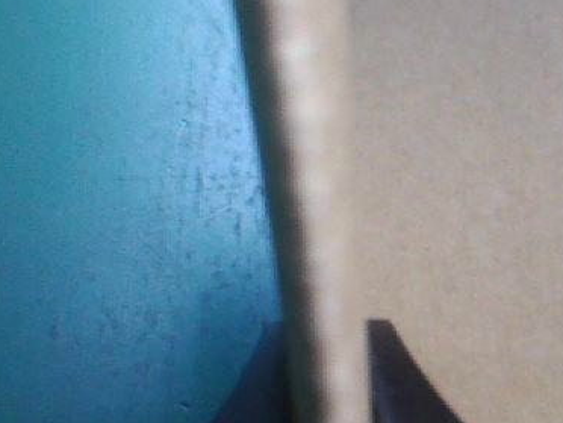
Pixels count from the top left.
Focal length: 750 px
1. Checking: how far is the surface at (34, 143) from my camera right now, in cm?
33.0cm
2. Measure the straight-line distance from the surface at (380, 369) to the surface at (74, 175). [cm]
25.3cm
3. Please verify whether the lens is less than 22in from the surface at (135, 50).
Yes
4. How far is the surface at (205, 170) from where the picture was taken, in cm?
33.7cm
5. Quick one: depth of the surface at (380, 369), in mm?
100mm
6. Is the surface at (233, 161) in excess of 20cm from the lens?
Yes
